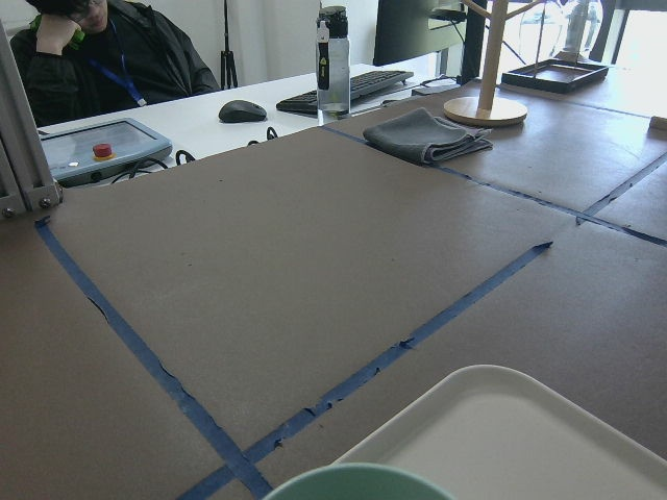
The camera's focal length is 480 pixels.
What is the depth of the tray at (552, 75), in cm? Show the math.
Physical size ≈ 16.2 cm
Opposite edges: (511, 70), (595, 80)
Size in the image = sqrt((595 - 511)^2 + (80 - 70)^2) = 85 px
Distance = focal length * physical size / size in the image = 480 * 16.2 / 85 = 91.5 cm
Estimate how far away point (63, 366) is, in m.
0.31
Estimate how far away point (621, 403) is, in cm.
27.5
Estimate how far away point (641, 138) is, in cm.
67.0
